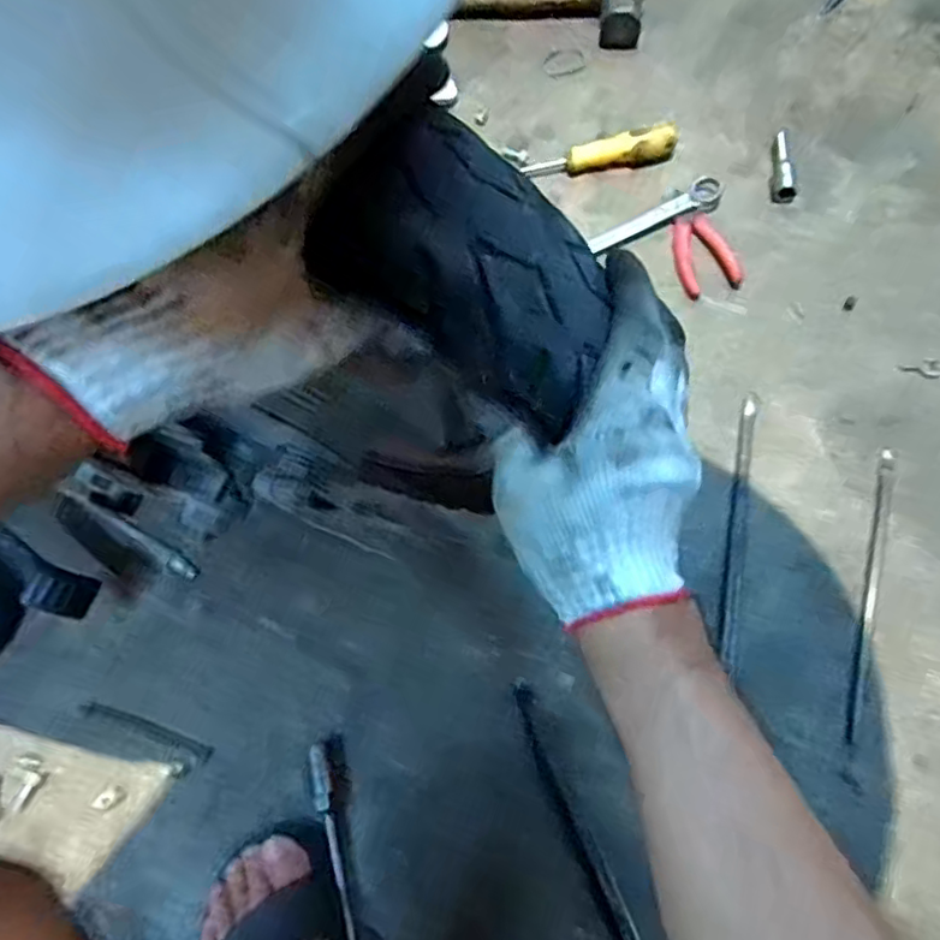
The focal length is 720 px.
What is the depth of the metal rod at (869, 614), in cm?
58.8
